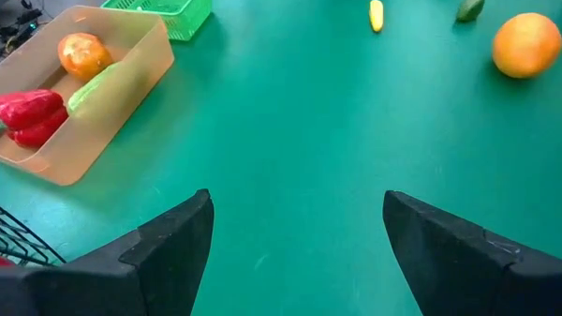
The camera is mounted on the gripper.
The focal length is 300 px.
- Which of right or left would make the claim 'the orange fruit at (528, 40) isn't on the gripper's ___' the truth, judging by the camera view?
[A] right
[B] left
- [B]
- To move the view from the green cucumber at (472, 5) over to the red pepper at (31, 112), should the frame pan right or left?
[A] right
[B] left
- [B]
- From the camera's view, which of right or left makes the statement 'the red pepper at (31, 112) lies to the ___ of the orange fruit at (528, 40)' untrue?
[A] right
[B] left
- [A]
- If the hand sits mid-frame, which side of it, right or left, has more room to spare because of the green cucumber?
[A] left
[B] right
- [A]
